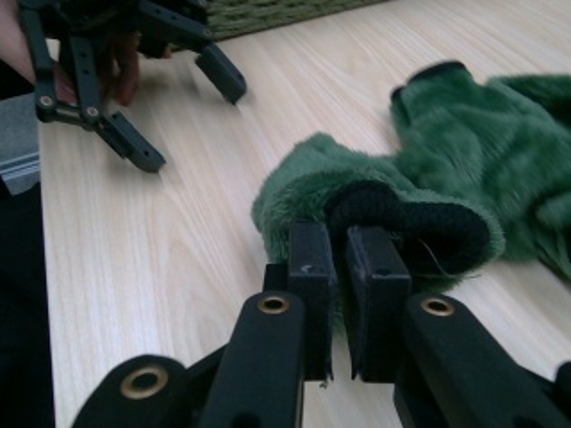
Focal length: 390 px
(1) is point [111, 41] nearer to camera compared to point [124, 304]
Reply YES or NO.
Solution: NO
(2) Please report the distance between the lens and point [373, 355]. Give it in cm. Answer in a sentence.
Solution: Looking through the camera, point [373, 355] is about 7.4 cm away.
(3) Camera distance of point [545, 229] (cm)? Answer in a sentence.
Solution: From the look of it, point [545, 229] is 17.8 cm from the camera.
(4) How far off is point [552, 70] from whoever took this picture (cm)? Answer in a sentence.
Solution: Along the camera's viewing axis, point [552, 70] is 29.4 cm out.
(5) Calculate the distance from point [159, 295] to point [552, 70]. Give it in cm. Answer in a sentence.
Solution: Point [159, 295] and point [552, 70] sit about 32.6 cm from each other.
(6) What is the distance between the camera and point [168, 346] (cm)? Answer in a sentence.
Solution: The camera sees point [168, 346] at a depth of 18.5 cm.
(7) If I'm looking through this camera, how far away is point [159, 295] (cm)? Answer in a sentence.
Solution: Point [159, 295] sits 20.1 cm from the camera.
